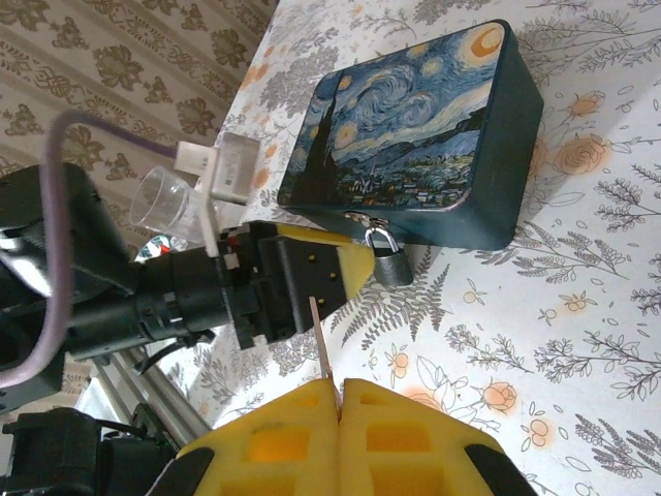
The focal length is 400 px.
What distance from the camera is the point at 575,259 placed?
239 millimetres

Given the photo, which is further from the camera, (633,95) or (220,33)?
(220,33)

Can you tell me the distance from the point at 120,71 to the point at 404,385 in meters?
0.634

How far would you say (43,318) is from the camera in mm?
216

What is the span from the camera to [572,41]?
290mm

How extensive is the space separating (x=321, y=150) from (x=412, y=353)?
169 mm

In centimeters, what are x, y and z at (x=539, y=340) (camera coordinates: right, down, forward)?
(12.2, 5.5, 23.7)

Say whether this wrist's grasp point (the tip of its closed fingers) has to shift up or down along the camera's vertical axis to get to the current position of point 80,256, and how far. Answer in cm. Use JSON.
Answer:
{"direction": "up", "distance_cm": 3.1}

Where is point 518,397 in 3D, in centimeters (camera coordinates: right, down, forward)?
(10.8, 8.7, 23.3)

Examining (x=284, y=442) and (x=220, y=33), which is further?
(x=220, y=33)

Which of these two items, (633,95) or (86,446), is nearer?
(633,95)

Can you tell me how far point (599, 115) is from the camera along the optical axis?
25.9 cm

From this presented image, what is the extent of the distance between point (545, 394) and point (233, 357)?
0.303 metres

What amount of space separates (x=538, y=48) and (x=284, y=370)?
34.0cm

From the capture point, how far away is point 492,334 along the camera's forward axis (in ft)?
0.841

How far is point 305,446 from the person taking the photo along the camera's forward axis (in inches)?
2.74

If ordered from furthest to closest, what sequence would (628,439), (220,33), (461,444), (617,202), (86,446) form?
(220,33) > (86,446) > (617,202) > (628,439) > (461,444)

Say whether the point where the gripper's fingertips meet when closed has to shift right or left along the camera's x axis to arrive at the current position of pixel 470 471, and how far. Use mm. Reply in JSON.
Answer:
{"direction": "right", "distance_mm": 18}

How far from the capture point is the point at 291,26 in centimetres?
61.8

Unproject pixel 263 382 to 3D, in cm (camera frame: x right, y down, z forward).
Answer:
(-6.6, 12.8, 38.0)

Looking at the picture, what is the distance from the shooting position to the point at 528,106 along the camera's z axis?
0.867 feet

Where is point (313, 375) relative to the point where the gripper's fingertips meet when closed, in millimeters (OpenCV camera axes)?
(-18, 73, 250)

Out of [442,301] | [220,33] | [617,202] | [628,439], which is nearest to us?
[628,439]

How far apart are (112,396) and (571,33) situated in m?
0.689

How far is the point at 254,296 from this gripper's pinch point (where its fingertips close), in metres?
0.148

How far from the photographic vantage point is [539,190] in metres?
0.269

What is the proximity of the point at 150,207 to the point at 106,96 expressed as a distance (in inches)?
8.60
